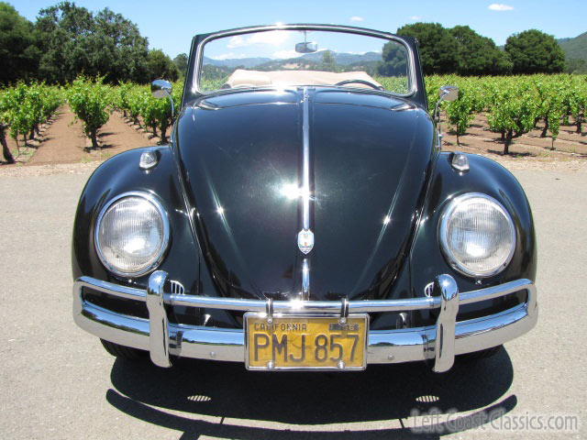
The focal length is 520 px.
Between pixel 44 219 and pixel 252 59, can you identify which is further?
pixel 44 219

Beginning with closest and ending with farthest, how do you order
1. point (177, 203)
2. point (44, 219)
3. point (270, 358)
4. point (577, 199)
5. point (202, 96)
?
point (270, 358) → point (177, 203) → point (202, 96) → point (44, 219) → point (577, 199)

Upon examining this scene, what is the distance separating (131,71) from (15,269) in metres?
63.6

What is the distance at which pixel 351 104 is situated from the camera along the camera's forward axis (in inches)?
106

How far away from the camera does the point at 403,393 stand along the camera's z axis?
2.28 m

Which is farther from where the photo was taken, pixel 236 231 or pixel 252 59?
pixel 252 59

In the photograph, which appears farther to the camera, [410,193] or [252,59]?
[252,59]

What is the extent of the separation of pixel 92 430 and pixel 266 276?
3.03ft

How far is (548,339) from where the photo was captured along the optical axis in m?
2.84

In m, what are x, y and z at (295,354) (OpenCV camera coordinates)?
(0.01, 0.45, 1.75)

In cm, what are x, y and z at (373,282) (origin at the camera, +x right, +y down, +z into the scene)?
(30, 24, 195)

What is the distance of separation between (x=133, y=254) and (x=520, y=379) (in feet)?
6.03

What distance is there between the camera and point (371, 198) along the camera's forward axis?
2.11 m

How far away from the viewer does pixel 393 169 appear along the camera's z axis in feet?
7.25

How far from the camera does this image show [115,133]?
61.8 feet

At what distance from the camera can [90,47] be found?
62781 millimetres

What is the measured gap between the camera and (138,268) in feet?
6.41

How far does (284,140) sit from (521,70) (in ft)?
267

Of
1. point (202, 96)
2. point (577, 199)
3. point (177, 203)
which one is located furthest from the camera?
point (577, 199)

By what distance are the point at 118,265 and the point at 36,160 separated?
11.5 meters

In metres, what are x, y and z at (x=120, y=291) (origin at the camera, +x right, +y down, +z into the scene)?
(-0.63, 0.26, 1.87)

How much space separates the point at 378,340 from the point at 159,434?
37.3 inches

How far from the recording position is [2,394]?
2.25 m
